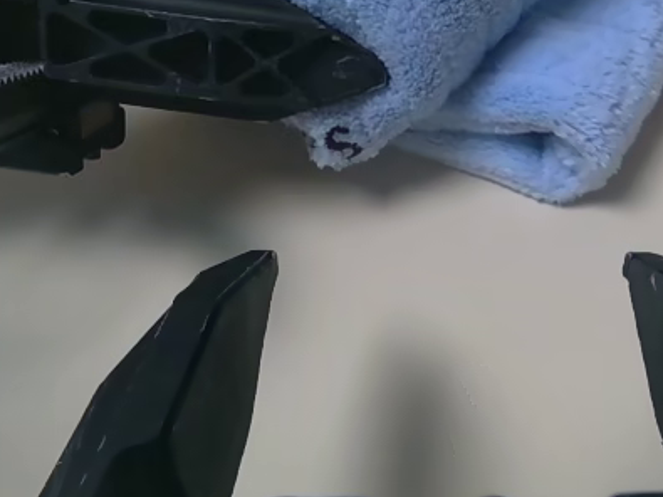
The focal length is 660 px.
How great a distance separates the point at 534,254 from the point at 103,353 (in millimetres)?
127

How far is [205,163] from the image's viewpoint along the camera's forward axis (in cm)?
23.4

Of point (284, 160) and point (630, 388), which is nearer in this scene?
point (630, 388)

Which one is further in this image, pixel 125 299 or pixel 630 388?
pixel 125 299

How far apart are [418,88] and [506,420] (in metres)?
0.084

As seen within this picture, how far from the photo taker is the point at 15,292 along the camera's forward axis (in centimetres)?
22.6

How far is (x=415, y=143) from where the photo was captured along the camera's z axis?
7.89 inches

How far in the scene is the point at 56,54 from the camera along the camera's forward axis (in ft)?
0.500

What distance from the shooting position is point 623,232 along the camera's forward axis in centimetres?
17.3

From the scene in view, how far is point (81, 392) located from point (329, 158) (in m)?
0.097

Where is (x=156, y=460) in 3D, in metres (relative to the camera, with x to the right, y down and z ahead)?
(-0.020, 0.025, 0.080)

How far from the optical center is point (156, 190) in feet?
0.767

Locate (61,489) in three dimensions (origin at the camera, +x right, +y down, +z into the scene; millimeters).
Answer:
(-29, 26, 75)

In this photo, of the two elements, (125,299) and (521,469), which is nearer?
(521,469)

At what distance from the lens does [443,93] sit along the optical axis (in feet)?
0.574

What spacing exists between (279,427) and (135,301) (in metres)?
0.067

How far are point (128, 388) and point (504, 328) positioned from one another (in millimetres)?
108

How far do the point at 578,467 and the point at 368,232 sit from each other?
0.283 feet

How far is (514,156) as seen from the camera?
0.187 meters

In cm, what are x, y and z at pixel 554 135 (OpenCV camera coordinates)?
(6.2, -3.1, 18.0)

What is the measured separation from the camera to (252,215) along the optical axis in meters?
0.216
